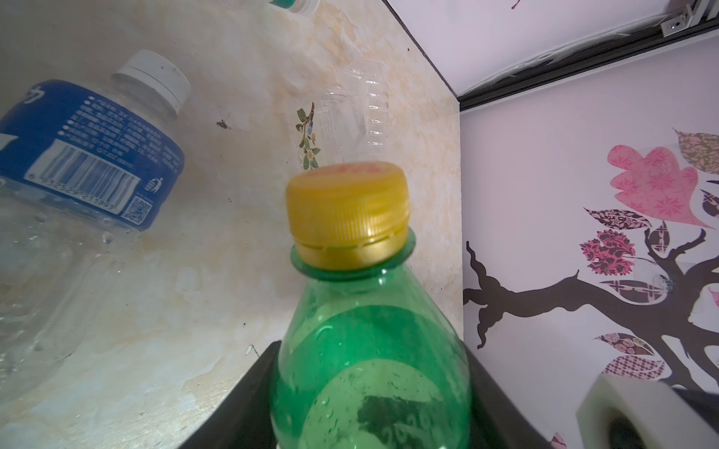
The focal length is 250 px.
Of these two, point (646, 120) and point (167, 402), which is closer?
point (167, 402)

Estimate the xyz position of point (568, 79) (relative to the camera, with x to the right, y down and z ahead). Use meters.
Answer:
(0.478, -0.293, 0.584)

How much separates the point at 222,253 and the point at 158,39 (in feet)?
0.503

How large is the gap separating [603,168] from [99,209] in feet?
2.478

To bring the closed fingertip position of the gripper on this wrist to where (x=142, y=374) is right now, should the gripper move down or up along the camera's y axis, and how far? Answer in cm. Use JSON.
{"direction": "down", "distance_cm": 4.8}

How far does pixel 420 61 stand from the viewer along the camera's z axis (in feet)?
1.679

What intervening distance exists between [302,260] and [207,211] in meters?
0.167

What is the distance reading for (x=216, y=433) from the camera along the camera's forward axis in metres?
0.060

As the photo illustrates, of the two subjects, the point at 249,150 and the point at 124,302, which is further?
the point at 249,150

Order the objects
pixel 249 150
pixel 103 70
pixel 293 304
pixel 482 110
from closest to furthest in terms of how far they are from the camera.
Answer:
pixel 103 70 < pixel 249 150 < pixel 293 304 < pixel 482 110

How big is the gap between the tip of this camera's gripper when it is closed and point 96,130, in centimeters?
14.5

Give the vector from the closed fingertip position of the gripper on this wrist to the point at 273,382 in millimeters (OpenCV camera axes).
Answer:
(-26, -5, -21)

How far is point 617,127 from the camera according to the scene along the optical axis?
1.711 ft

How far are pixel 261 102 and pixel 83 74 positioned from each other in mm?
115

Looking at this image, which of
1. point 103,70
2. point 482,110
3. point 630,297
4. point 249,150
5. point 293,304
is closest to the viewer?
point 103,70

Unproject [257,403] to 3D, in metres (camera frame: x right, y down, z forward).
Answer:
(-0.031, 0.052, 0.073)

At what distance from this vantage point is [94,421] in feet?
0.482

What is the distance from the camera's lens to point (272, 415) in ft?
0.227

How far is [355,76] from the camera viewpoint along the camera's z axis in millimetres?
349

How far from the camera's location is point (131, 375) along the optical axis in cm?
16.0

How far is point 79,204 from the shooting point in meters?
0.107

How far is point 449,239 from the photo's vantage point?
56.8 centimetres

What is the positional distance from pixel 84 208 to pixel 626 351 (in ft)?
2.498

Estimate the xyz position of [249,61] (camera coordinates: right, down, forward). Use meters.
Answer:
(-0.106, -0.132, 0.232)

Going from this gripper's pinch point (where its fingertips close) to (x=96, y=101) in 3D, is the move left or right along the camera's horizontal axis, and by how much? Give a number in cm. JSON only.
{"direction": "left", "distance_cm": 11.9}

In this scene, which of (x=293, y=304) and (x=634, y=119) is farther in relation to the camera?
(x=634, y=119)

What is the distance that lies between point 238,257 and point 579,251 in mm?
655
